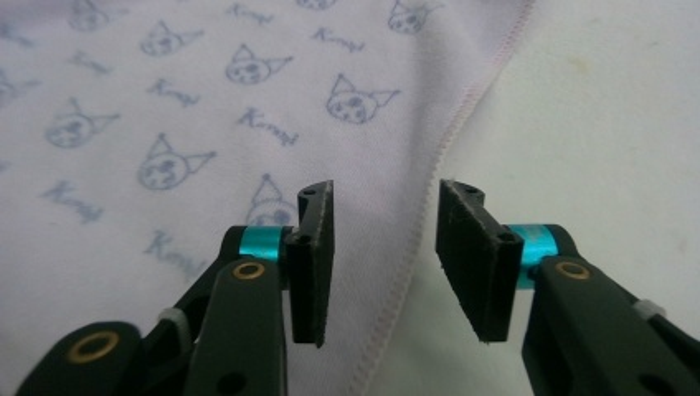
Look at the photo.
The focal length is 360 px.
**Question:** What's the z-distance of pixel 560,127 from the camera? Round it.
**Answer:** 14cm.

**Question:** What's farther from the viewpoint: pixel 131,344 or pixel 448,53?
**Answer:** Pixel 448,53.

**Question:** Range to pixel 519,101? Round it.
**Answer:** 15cm.

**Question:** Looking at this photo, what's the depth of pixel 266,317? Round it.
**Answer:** 6cm.

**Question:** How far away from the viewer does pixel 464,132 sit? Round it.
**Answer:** 14cm.

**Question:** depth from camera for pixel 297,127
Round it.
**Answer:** 15cm.

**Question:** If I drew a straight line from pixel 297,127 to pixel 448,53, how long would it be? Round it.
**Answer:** 8cm.

